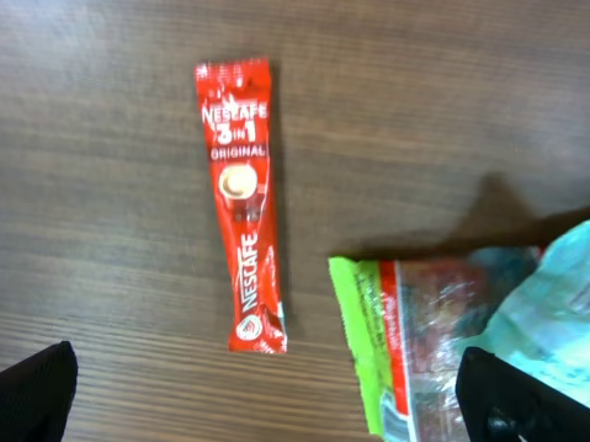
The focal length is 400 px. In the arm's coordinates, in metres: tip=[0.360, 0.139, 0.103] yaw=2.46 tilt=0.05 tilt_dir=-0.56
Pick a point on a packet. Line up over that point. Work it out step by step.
Packet: at (233, 84)
Where the gripper would land: (279, 191)
Offset right in the picture ≈ -0.020 m
Offset up in the picture ≈ 0.052 m
Picture right, in the arm's axes = (cos(yaw), sin(yaw)) = (cos(2.46), sin(2.46)) = (-0.777, 0.630)
Picture up, in the arm's axes = (-sin(yaw), cos(yaw)) = (-0.630, -0.777)
Move = offset right × picture right + offset up × picture up = -0.020 × (-0.777, 0.630) + 0.052 × (-0.630, -0.777) = (-0.017, -0.053) m
Target = tip + move = (0.360, 0.139) + (-0.017, -0.053) = (0.343, 0.086) m
Length of the move = √((-0.017)² + (-0.053)²) = 0.056 m
Lined up to begin with (within 0.02 m)? 0.056 ≥ 0.02, so no
